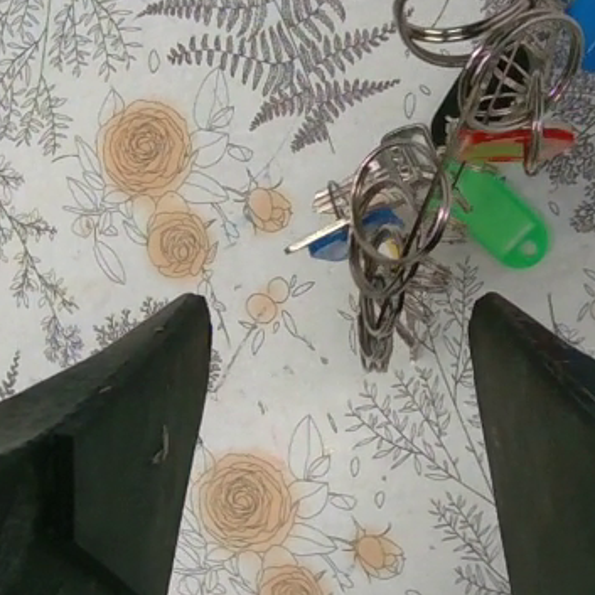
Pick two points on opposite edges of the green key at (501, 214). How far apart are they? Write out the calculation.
True span ~ 2.3 cm
Edge pixels: (476, 240), (519, 197)
Span in the image = sqrt((519 - 476)**2 + (240 - 197)**2) = 61 px
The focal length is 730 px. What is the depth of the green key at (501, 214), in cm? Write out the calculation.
Depth = focal length * true span / span in the image = 730 * 2.3 / 61 = 27.5 cm
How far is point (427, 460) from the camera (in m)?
0.28
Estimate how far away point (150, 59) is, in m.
0.30
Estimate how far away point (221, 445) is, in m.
0.29
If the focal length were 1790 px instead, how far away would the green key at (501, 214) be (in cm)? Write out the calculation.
Depth = focal length * true span / span in the image = 1790 * 2.3 / 61 = 67.5 cm
